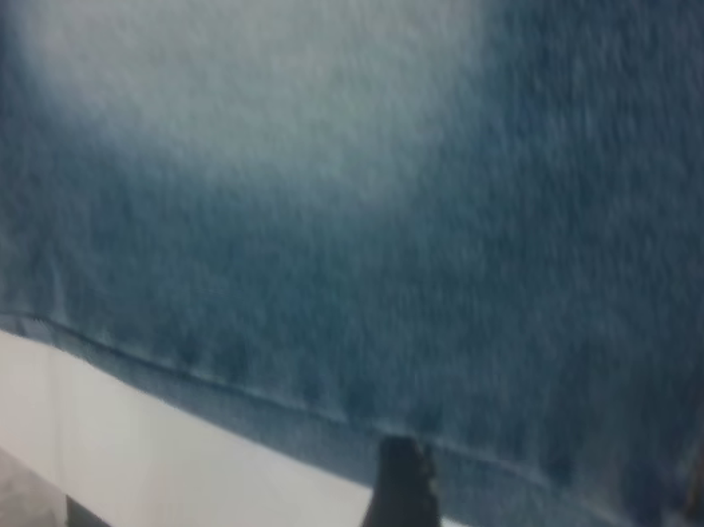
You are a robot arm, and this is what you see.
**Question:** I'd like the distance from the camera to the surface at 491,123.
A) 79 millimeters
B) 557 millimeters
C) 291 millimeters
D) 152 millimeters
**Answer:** D)

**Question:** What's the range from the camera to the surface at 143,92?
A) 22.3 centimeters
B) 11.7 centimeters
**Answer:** A)

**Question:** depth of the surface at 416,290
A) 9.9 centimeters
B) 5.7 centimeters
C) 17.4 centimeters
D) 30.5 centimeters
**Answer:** C)

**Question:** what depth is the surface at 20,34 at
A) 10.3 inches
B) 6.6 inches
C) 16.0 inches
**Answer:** A)

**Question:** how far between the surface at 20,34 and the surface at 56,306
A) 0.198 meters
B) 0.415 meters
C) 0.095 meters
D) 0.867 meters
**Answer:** C)

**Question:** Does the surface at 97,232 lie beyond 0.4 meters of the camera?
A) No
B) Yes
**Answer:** A)

